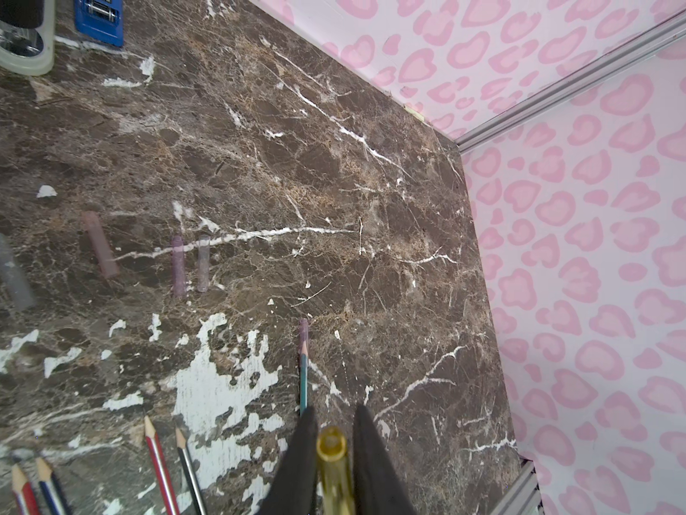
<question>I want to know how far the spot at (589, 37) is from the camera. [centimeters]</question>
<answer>54.1 cm</answer>
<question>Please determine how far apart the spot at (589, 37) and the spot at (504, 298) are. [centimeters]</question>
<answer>50.7 cm</answer>
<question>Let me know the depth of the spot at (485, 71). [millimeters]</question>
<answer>583 mm</answer>
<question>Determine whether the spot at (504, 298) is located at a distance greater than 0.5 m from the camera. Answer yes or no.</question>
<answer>Yes</answer>
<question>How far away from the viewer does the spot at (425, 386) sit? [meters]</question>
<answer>0.445 m</answer>
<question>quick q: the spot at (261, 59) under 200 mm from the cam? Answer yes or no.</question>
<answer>No</answer>
